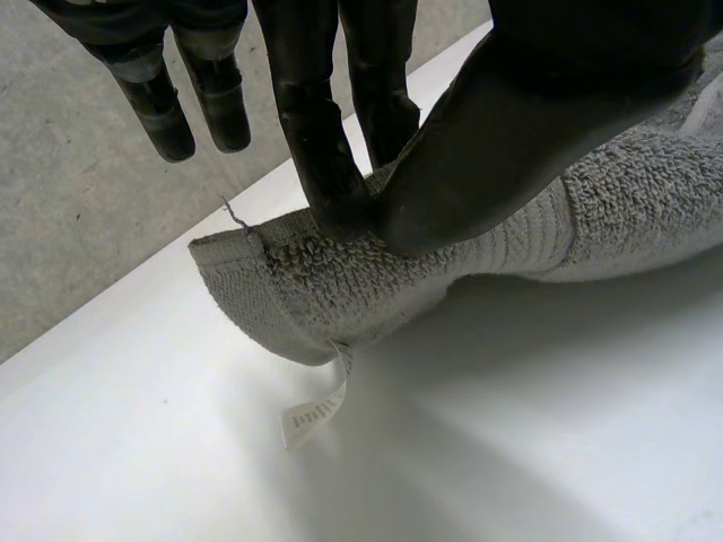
- Compute the depth of the spot at column 504, row 508 in camera coordinates. Give it in centimetres.
- 15.6 centimeters
- How far away from the viewer does the spot at column 528, row 290 sit in centimetres?
- 23.9 centimeters
- Next, the distance between the spot at column 71, row 160 and the spot at column 165, row 291. Give it in centimetres.
- 24.2 centimeters
- Along the camera's optical axis, how much farther is the spot at column 71, row 160 than the spot at column 471, row 425 in centimetres?
- 38.7 centimeters
- From where the camera sits, does the spot at column 85, row 141 lie nearer than the spot at column 165, row 291? Return a boolean.
- false
- Camera-to-spot at column 498, row 401 range in centimetres?
- 19.2 centimeters
